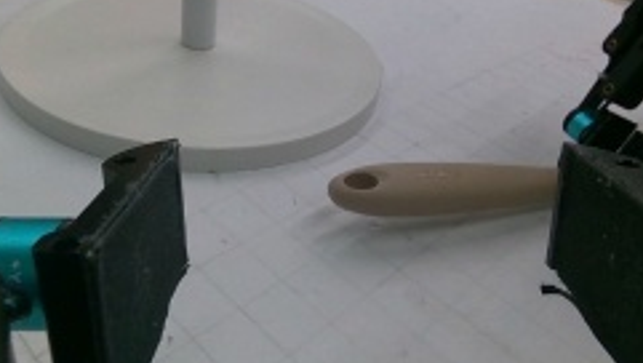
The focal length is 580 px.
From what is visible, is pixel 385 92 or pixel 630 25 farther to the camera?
pixel 385 92

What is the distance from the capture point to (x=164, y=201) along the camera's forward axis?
0.094 meters

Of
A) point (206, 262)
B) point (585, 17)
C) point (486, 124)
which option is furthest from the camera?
point (585, 17)

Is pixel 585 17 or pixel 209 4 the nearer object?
pixel 209 4

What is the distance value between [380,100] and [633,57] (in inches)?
5.06

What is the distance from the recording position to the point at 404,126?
0.310m

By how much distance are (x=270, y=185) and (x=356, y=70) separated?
10.7 centimetres

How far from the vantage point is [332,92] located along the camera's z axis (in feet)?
1.001

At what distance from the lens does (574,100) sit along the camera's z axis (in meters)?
0.370

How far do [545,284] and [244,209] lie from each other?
123mm

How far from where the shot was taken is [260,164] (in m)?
0.260

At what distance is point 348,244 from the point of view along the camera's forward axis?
23.1 centimetres

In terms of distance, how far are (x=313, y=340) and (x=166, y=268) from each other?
106 millimetres

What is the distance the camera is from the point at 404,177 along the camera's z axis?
23.4 centimetres

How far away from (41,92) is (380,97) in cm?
17.7

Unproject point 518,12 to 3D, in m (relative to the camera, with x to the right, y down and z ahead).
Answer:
(0.170, -0.147, 0.495)

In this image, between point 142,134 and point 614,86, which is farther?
point 614,86

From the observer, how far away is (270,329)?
0.635 feet

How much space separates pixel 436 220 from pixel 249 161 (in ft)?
0.280

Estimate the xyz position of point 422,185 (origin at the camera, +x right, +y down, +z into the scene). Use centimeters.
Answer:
(4.1, 0.1, 23.4)

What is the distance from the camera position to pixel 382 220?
0.809ft

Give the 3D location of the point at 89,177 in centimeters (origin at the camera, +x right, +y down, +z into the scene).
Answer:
(-9.6, -0.2, 23.8)

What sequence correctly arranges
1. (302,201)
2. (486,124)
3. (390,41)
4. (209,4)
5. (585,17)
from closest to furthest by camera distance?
(302,201) → (209,4) → (486,124) → (390,41) → (585,17)
